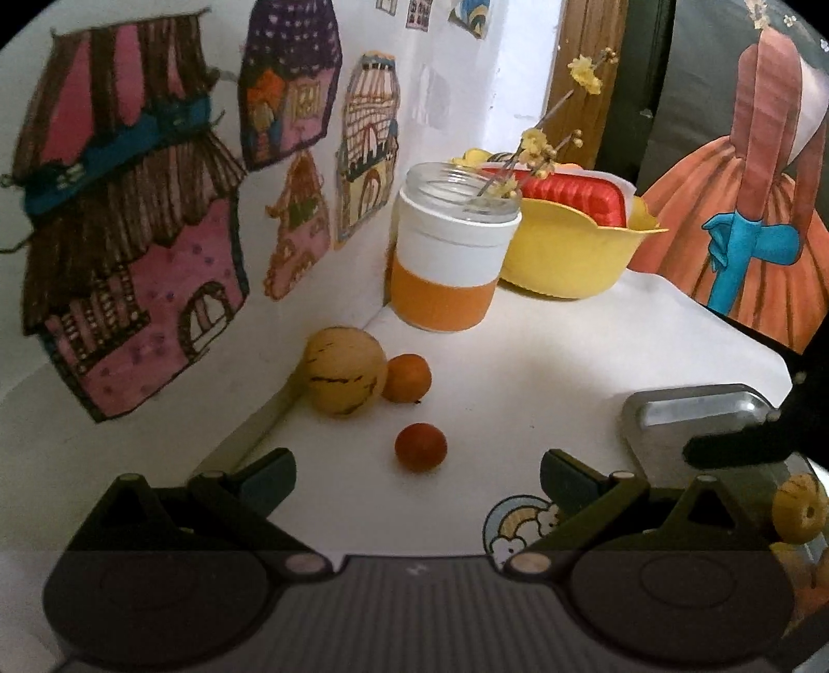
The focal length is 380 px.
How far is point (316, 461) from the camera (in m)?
0.187
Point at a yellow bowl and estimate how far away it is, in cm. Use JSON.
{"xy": [559, 253], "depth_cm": 29.0}
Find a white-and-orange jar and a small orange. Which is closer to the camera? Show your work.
White-and-orange jar: pixel (456, 234), depth ≈ 22.7 cm
Small orange: pixel (421, 444), depth ≈ 18.5 cm
Comparison: 18.5 < 22.7
Closer to the camera: small orange
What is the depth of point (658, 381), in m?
0.281
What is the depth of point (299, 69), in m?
0.102
